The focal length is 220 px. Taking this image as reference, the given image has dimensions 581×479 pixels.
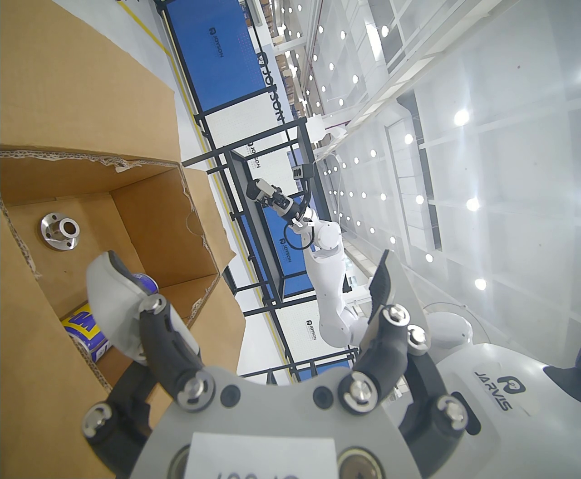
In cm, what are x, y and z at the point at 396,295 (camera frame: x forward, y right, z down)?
(8.6, 4.8, 2.1)

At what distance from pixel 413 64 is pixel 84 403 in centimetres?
509.8

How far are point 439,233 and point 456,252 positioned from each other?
0.542 meters

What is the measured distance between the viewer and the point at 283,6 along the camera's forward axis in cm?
432.3

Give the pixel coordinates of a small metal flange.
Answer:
[59, 230]

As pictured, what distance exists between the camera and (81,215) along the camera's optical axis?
1.095 feet

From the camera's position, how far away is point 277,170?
299.5 cm

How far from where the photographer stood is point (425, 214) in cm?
468.6

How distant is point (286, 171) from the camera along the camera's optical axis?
2.998m

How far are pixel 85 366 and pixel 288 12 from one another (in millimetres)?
6691

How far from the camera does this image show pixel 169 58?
258.4 cm

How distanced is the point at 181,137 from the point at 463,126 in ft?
15.145

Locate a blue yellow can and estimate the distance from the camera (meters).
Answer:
(86, 333), 0.242 meters

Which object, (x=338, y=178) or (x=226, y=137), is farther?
(x=338, y=178)

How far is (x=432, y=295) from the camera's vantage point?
492.2 centimetres

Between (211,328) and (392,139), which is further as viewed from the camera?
(392,139)

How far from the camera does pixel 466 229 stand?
162.00 inches

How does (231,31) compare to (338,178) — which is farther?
(338,178)

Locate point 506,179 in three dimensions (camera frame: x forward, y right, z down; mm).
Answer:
(3339, 3792, -1063)
